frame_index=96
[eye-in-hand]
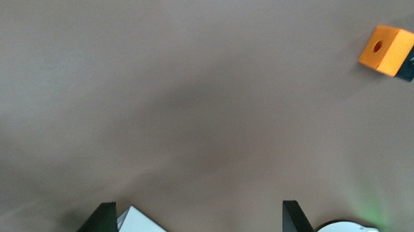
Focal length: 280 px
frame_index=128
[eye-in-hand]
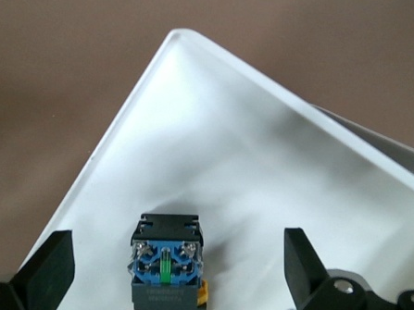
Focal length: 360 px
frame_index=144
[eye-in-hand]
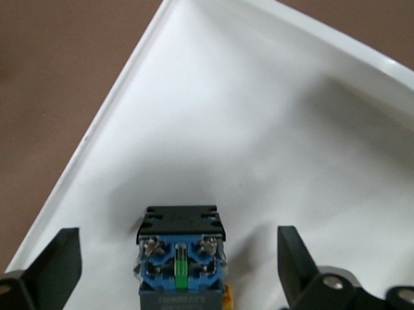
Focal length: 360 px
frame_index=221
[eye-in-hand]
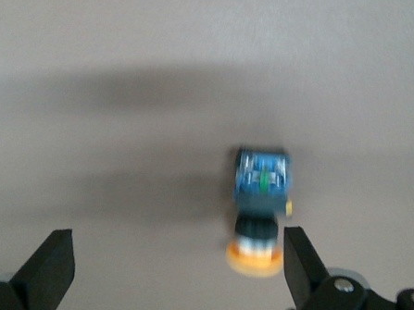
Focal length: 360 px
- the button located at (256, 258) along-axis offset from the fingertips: 6.1 centimetres.
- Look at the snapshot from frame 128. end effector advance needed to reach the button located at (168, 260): 0.8 centimetres.
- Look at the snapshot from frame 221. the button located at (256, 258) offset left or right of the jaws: 4.6 centimetres to the right.
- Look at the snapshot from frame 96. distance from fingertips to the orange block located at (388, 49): 43.3 centimetres.
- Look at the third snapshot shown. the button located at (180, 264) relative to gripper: 0.2 centimetres to the right, 0.0 centimetres down, 2.4 centimetres back.
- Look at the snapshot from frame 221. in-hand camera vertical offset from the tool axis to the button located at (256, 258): 4.8 centimetres down.
